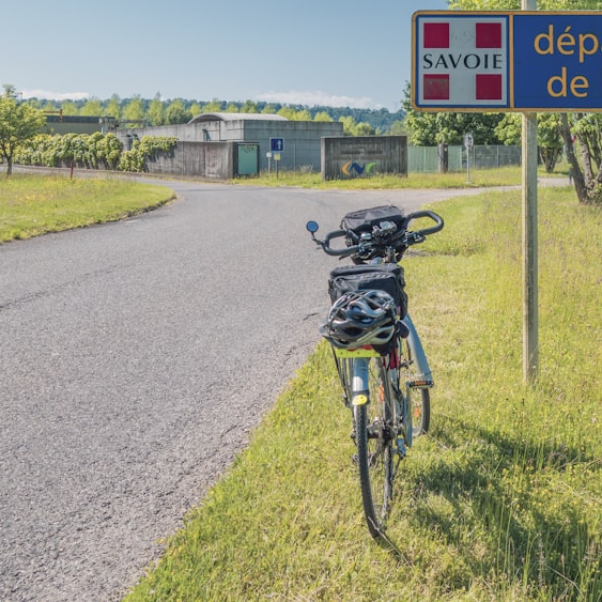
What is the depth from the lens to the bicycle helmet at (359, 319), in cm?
302.0
